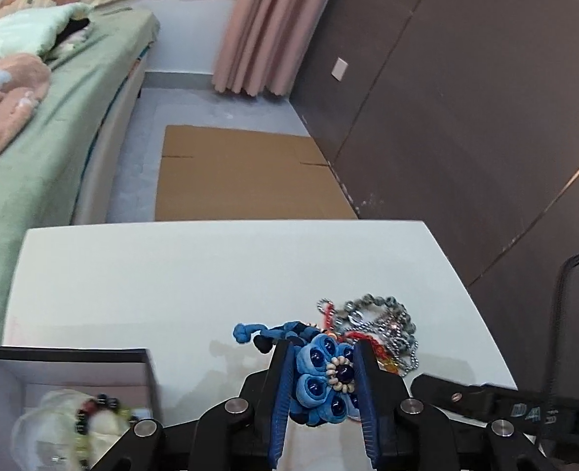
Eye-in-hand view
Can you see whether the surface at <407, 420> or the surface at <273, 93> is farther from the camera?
The surface at <273, 93>.
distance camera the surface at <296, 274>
25.4 cm.
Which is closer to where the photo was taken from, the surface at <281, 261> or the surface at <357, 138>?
The surface at <281, 261>.
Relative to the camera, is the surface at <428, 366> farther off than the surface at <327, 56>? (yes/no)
No.
